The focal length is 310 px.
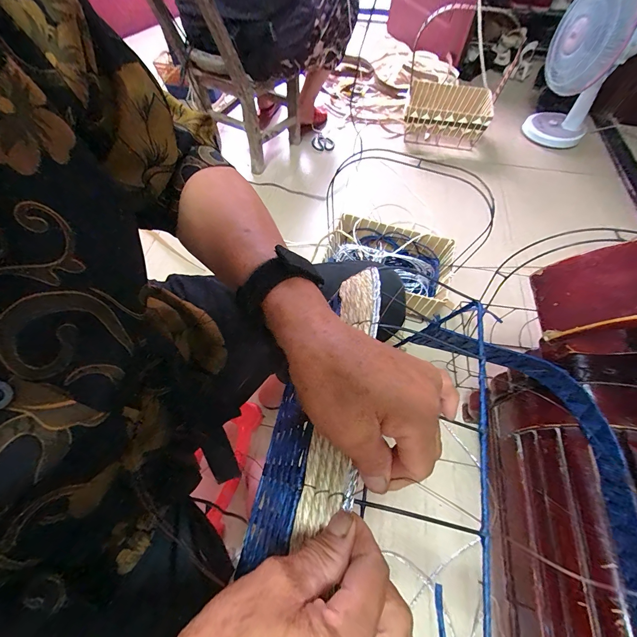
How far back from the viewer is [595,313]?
0.362 m

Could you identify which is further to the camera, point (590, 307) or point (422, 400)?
point (590, 307)

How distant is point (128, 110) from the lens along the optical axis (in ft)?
0.666

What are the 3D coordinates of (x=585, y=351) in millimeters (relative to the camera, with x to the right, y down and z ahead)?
(358, 44, 421)

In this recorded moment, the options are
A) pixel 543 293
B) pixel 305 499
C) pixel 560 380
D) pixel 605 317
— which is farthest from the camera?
pixel 560 380

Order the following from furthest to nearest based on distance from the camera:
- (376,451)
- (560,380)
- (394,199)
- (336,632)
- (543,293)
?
(394,199) > (560,380) > (543,293) > (376,451) > (336,632)

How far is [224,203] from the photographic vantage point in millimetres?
248

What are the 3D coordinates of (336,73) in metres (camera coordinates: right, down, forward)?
(0.089, -1.228, 1.575)

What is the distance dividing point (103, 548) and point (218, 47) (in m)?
1.169

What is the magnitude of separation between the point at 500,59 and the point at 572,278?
1953 millimetres

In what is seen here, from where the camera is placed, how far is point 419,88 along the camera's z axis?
138.1 cm

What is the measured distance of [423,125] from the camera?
1289mm

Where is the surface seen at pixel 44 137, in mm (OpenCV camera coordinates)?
(-126, -83, 144)

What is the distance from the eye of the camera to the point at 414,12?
1663mm

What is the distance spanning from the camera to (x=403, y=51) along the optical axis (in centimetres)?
176.2

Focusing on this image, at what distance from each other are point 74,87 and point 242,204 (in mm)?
112

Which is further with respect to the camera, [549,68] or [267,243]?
[549,68]

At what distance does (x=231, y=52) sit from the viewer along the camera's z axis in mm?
911

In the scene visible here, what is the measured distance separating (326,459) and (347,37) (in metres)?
1.519

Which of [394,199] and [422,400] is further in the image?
[394,199]

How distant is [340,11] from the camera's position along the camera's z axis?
1.097m

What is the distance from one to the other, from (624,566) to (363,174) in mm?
1310

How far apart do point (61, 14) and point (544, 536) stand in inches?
29.21
